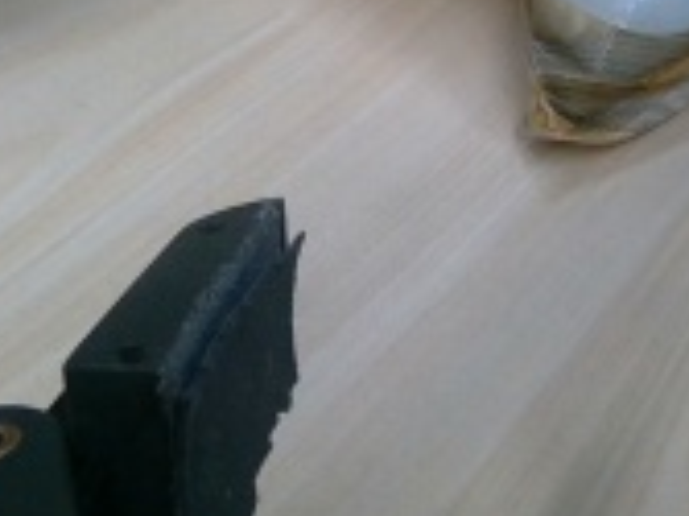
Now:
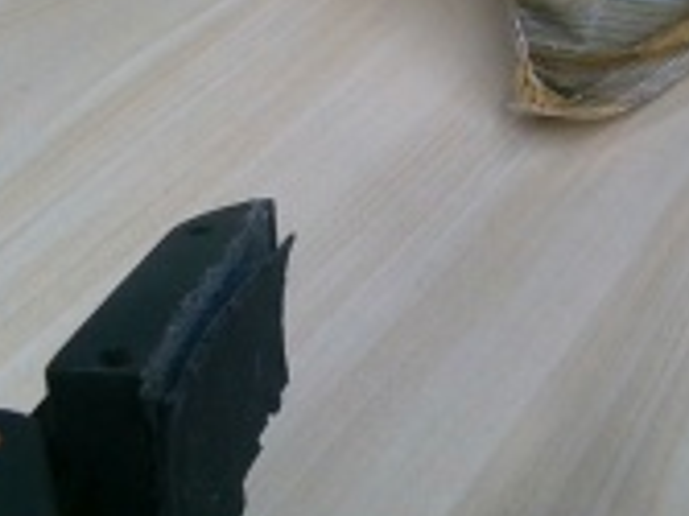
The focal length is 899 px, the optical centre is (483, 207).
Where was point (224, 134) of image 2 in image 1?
[261, 149]
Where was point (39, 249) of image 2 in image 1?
[91, 248]
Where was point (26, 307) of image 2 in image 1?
[80, 299]
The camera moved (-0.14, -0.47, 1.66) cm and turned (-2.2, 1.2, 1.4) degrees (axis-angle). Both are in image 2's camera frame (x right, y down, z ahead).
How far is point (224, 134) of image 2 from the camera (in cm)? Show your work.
Same point in image 1: (261, 149)
Lens distortion: small
Without the rotation = (261, 149) rotated by (2.2, -1.2, -1.4) degrees = (238, 120)
Shift in x = 238 - 224 = 14 px
Pixels from centre = 238 - 483 = -245 px
Depth = (focal length · move right - pixels from centre · move ahead) / shift = (899 · (-0.14) - (-245) · 1.66) / 14 = (-125.86 - (-406.7)) / 14 = 280.84 / 14 = 20.1 cm
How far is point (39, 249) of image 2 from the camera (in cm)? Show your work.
Same point in image 1: (91, 248)
Lens distortion: small
Without the rotation = (91, 248) rotated by (2.2, -1.2, -1.4) degrees = (70, 224)
Shift in x = 70 - 39 = 31 px
Pixels from centre = 70 - 483 = -413 px
Depth = (focal length · move right - pixels from centre · move ahead) / shift = (899 · (-0.14) - (-413) · 1.66) / 31 = (-125.86 - (-685.58)) / 31 = 559.72 / 31 = 18.1 cm
